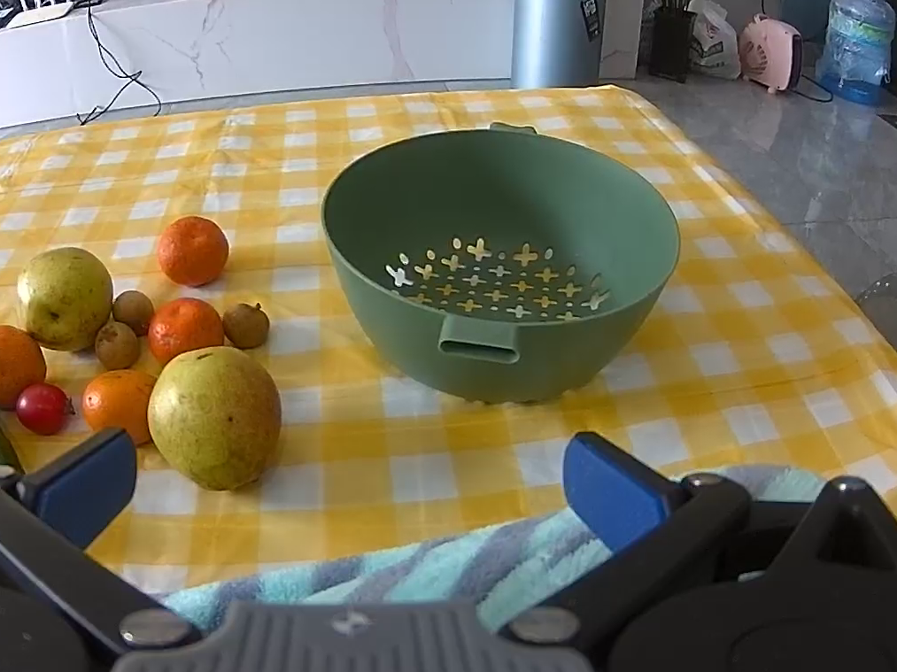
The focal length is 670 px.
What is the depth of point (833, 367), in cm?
34.1
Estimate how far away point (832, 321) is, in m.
0.374
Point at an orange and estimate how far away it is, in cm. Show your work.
Location: (192, 251)
Endpoints: (168, 277), (218, 227)
Apparent span = sqrt((218 - 168)^2 + (277 - 227)^2) = 71 px
Physical span: about 4.7 cm
Depth = focal length * physical span / apparent span = 670 * 4.7 / 71 = 44.4 cm
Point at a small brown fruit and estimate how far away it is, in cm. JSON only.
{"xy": [246, 322], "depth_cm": 38.6}
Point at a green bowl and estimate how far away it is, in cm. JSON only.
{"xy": [497, 262], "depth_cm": 45.1}
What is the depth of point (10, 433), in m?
0.339
